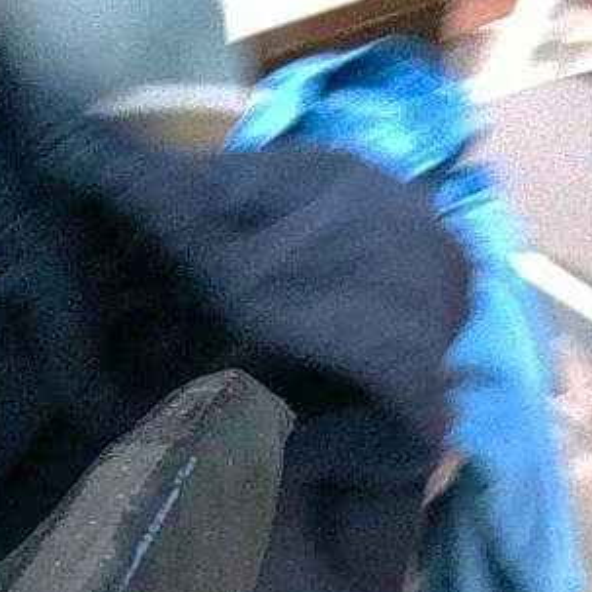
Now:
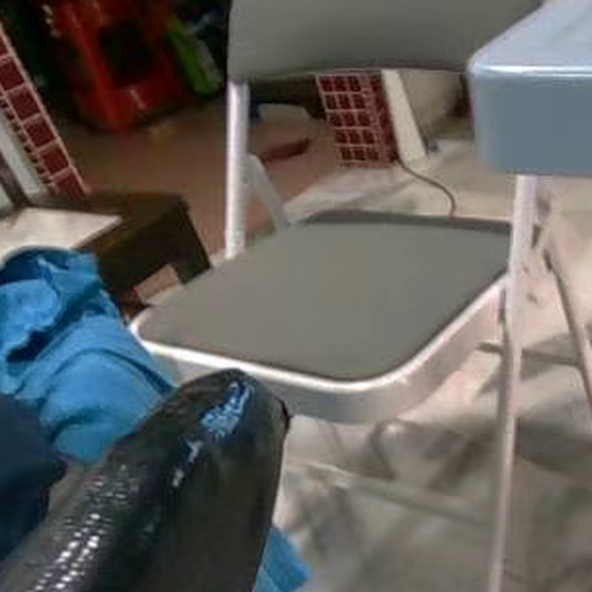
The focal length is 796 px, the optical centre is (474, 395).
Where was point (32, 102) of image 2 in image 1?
out of view
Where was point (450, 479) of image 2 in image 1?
out of view
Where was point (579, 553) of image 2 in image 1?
out of view
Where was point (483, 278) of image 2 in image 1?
out of view
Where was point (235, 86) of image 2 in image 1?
out of view
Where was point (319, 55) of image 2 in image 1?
out of view
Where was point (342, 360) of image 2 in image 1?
out of view
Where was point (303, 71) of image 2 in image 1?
out of view
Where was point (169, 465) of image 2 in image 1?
on the gripper
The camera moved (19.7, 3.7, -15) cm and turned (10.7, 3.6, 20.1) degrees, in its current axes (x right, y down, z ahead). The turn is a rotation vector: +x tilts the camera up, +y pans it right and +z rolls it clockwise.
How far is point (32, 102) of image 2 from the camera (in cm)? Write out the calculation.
In image 1: out of view, so can't triangulate
Estimated depth ~ 136.5 cm
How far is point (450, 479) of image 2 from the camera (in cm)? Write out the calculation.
In image 1: out of view, so can't triangulate
Estimated depth ~ 118.1 cm
